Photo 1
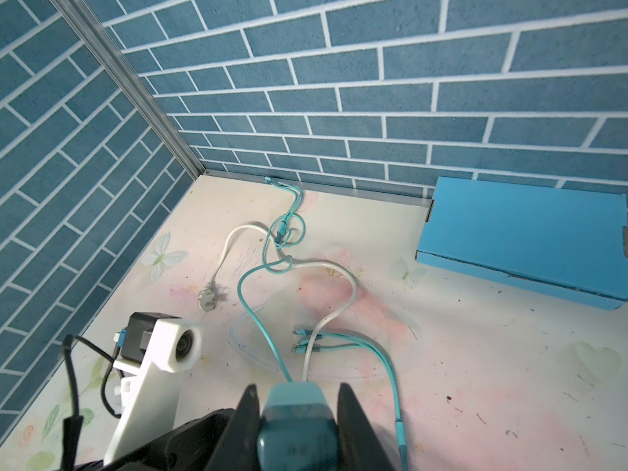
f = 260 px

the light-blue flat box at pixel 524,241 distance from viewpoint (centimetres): 34
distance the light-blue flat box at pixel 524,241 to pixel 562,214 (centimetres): 6
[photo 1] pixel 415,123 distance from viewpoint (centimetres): 37
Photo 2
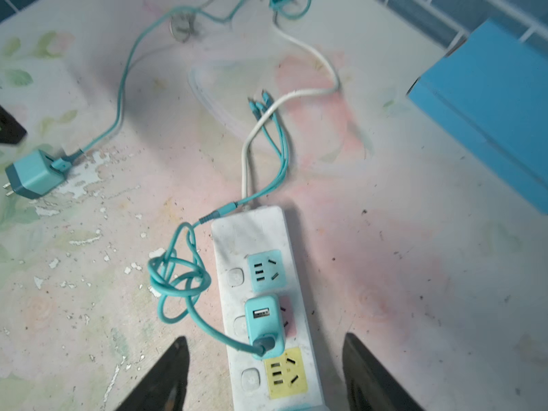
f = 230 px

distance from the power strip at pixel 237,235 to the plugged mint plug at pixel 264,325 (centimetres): 9
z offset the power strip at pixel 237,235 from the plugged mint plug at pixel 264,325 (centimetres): 6
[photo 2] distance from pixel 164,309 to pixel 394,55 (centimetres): 43
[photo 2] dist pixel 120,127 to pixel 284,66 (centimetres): 24
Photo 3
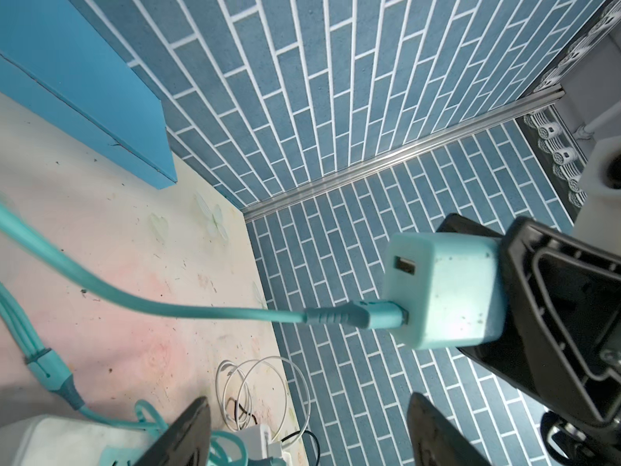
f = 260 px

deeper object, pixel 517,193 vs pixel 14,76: pixel 517,193
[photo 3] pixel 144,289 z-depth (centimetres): 27
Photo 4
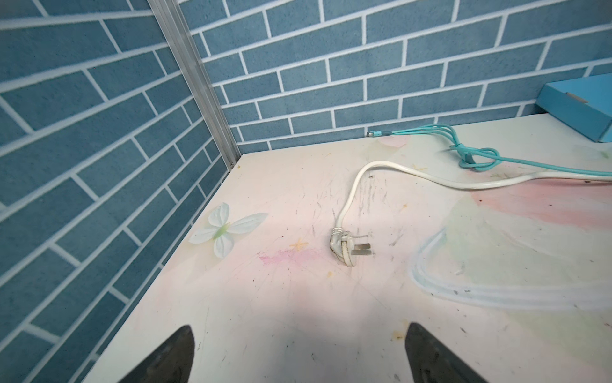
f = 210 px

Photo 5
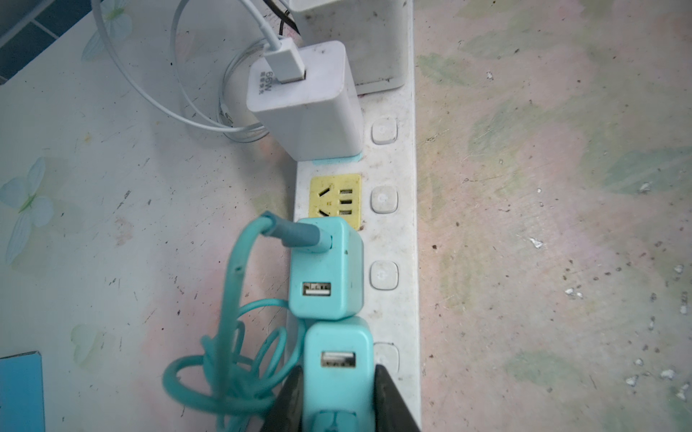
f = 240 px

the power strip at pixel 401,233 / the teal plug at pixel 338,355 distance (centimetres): 7
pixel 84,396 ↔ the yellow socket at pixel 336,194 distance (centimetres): 27
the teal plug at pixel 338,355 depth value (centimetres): 8
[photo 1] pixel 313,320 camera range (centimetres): 38
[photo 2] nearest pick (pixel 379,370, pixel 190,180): pixel 379,370
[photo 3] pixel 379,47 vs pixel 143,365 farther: pixel 379,47
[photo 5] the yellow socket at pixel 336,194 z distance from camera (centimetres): 14
